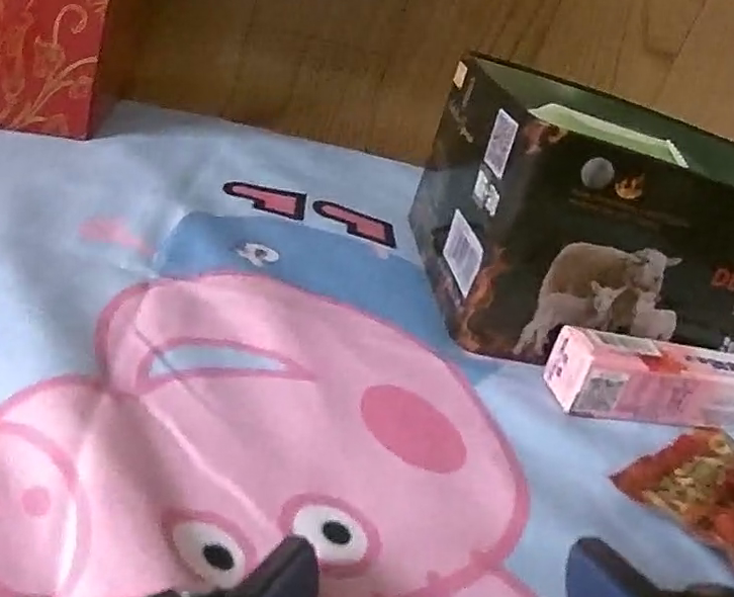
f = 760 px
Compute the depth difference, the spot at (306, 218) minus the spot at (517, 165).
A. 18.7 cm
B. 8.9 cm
B

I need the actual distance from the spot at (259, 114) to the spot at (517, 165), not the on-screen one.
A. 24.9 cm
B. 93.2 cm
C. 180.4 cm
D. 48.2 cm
A

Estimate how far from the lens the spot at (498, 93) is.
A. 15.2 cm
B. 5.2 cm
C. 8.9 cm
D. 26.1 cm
D

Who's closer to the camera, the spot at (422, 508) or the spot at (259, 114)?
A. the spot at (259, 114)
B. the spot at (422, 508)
B

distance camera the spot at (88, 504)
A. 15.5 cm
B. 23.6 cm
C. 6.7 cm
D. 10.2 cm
A

